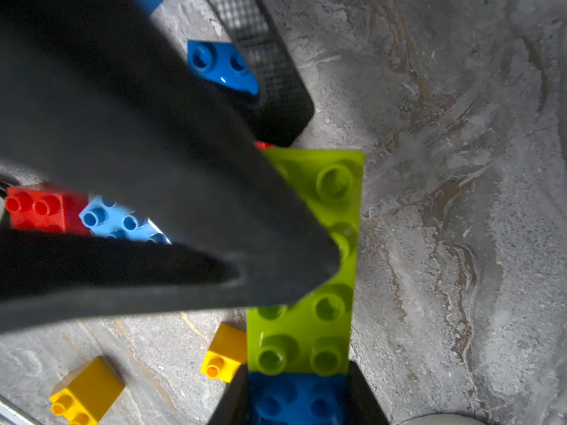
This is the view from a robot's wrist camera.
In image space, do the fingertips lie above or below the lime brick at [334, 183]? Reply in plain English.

In the camera image, the fingertips are below the lime brick at [334, 183].

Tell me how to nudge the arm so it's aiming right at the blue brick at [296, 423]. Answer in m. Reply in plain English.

Approximately 0.001 m left and 0.002 m down.

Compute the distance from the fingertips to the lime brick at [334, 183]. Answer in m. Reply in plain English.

I estimate 0.068 m.

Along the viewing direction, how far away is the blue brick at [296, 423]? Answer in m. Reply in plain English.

It's about 0.085 m away.

